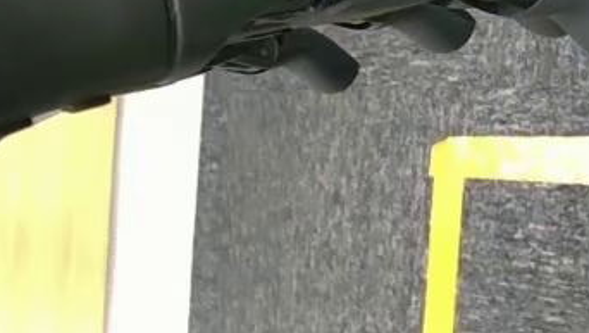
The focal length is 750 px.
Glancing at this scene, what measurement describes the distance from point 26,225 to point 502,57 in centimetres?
66.7

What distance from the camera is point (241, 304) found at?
1.01 meters

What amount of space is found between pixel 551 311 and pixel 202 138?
2.008ft

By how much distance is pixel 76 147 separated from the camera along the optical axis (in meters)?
1.07

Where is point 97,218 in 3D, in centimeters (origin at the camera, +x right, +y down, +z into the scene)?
(-26.4, 7.5, 109.1)

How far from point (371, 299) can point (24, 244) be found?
48.7 cm

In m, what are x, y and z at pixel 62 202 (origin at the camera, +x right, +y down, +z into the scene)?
(-0.301, 0.053, 1.067)

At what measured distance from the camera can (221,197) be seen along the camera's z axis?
105.4cm

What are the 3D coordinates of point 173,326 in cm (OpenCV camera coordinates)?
(-17.6, 24.1, 114.2)

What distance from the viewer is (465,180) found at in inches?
27.79

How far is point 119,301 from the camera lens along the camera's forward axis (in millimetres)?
1103

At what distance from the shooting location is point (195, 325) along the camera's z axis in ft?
3.61

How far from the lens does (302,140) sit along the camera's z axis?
92.1cm

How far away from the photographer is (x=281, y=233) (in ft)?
3.11

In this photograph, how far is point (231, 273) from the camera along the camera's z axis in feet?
3.38
